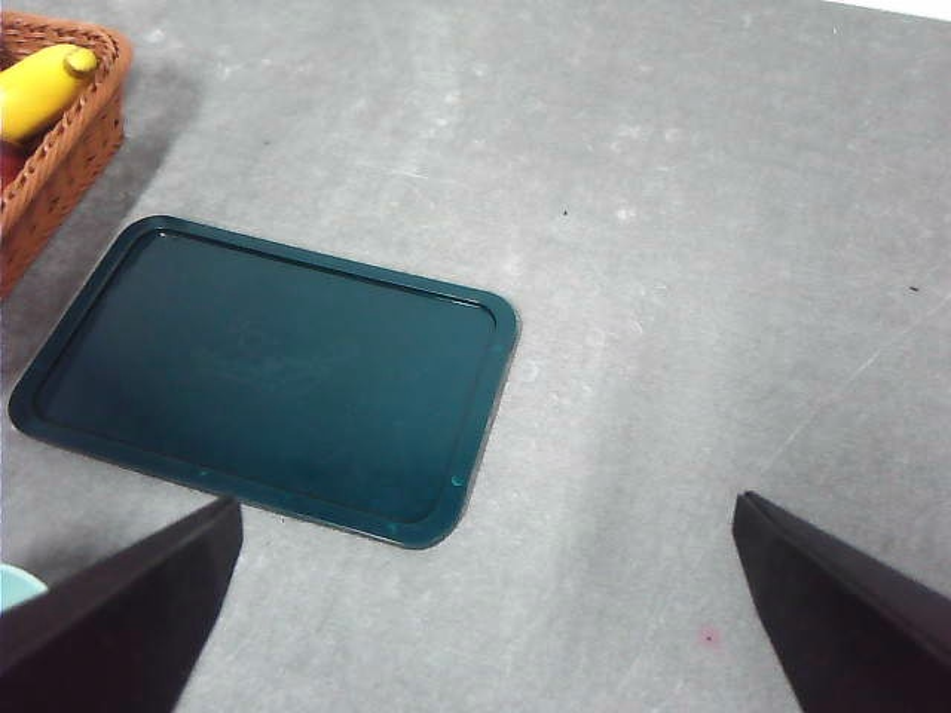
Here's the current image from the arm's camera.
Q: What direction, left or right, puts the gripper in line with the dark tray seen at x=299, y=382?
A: My answer: left.
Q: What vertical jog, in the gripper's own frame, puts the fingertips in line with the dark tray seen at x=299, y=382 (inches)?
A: Move 3.4 in down.
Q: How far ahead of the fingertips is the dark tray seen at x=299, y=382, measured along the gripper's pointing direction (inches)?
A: Roughly 10.2 in ahead of the tips.
